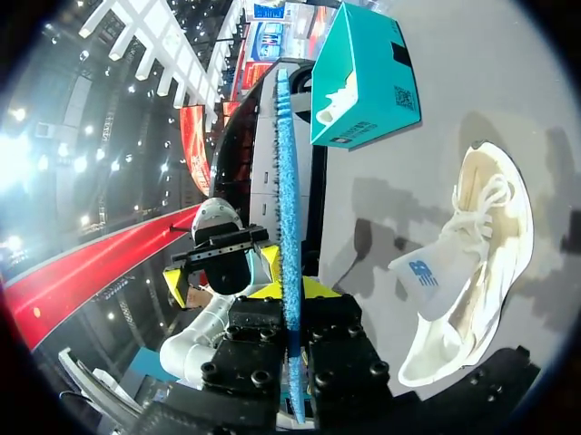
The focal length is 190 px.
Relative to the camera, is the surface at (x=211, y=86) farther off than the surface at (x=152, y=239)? yes
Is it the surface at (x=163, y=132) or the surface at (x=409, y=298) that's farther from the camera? surface at (x=163, y=132)
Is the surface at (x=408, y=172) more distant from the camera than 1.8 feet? no
